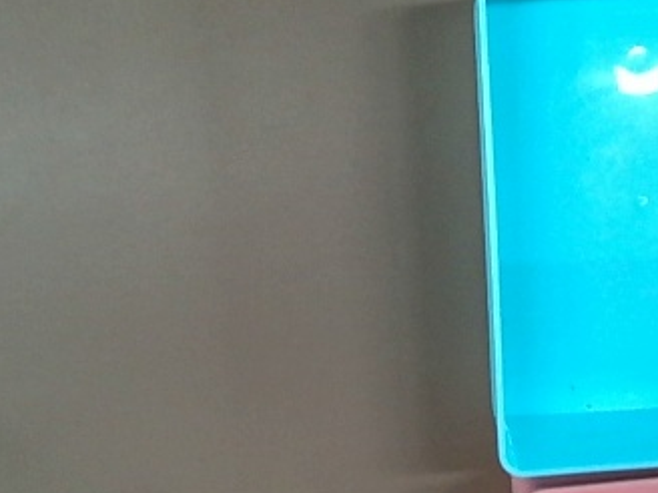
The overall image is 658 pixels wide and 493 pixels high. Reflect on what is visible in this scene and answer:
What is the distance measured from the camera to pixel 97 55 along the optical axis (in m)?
0.567

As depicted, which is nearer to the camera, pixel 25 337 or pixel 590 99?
pixel 590 99

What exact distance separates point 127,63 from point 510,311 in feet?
1.056

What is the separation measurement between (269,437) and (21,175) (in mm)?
259

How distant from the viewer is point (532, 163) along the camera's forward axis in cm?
54.4

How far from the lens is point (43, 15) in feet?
1.867

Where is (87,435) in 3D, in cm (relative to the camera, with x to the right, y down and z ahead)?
(-17.8, 14.1, 57.6)

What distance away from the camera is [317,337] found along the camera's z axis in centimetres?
55.9

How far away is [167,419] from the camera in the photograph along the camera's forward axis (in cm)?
57.0

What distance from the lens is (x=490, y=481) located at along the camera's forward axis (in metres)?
0.551

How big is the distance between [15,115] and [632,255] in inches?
17.69

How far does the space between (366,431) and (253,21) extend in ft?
0.988

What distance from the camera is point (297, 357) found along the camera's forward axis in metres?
0.561

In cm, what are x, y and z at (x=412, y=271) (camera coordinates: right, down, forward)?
(6.0, 1.9, 55.2)

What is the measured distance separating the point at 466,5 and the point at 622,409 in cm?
30.8

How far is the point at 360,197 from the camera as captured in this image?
1.818 feet

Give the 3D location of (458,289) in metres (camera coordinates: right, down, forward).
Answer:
(0.093, 0.031, 0.550)

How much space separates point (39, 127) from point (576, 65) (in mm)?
380

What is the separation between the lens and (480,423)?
1.808 ft

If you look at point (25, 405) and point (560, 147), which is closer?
point (560, 147)

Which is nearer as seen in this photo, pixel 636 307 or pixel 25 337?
pixel 636 307
